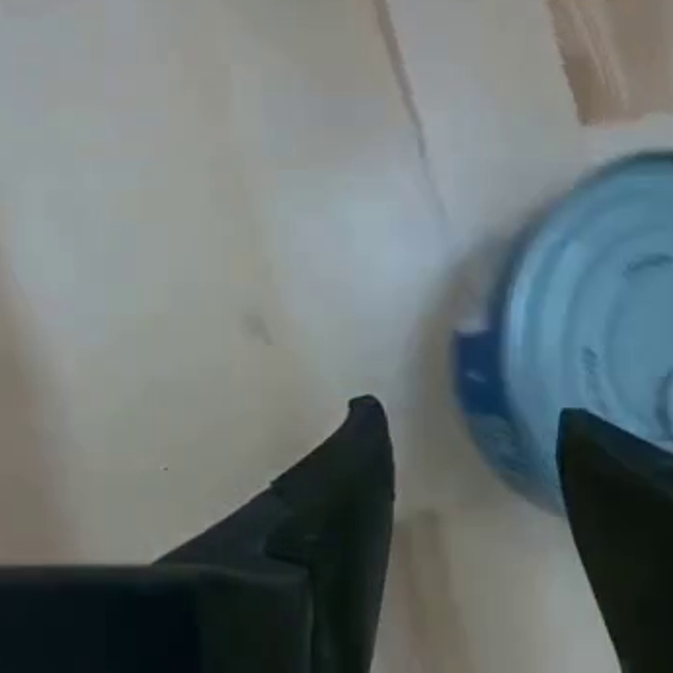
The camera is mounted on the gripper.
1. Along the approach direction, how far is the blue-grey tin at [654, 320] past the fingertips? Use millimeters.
33 mm
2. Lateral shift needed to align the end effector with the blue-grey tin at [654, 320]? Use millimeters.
38 mm to the right
